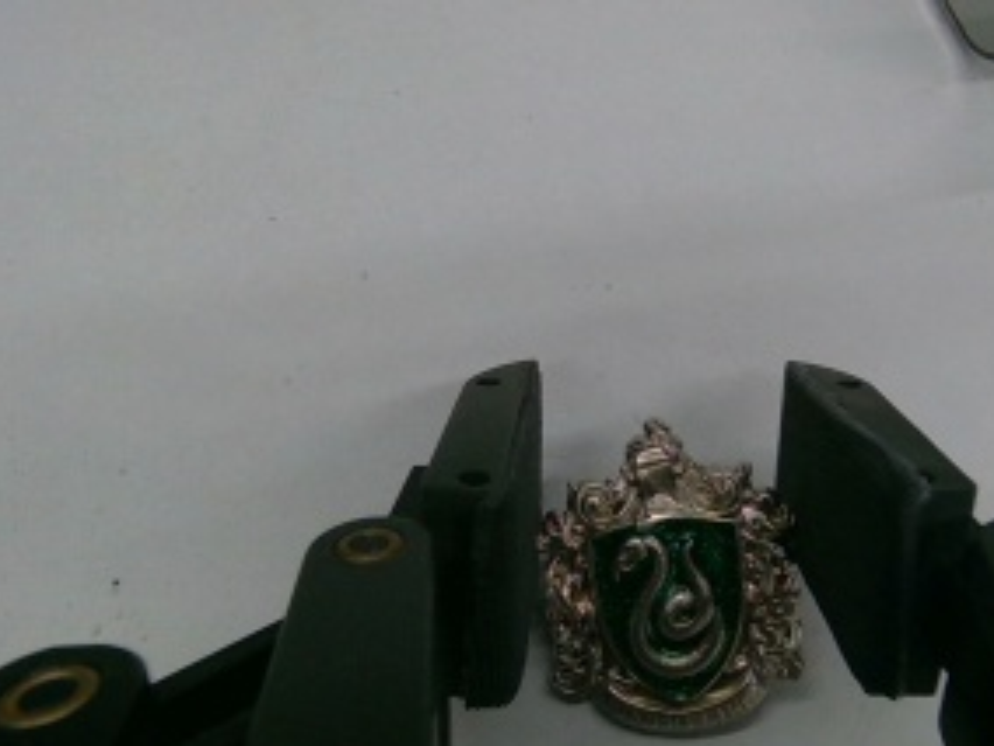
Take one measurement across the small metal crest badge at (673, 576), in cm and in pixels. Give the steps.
Real span ≈ 3.0 cm
Edges: (547, 586), (791, 567)
Span in pixels = √((791 − 547)² + (586 − 567)²) = 245 px
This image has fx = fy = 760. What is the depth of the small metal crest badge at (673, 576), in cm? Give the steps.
Distance = focal length × real span ÷ span in pixels = 760 × 3.0 ÷ 245 = 9.3 cm
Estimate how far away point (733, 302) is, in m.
0.126
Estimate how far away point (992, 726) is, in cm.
6.7
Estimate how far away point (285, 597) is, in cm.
10.6
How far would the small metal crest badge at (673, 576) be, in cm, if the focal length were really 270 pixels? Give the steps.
Distance = focal length × real span ÷ span in pixels = 270 × 3.0 ÷ 245 = 3.3 cm
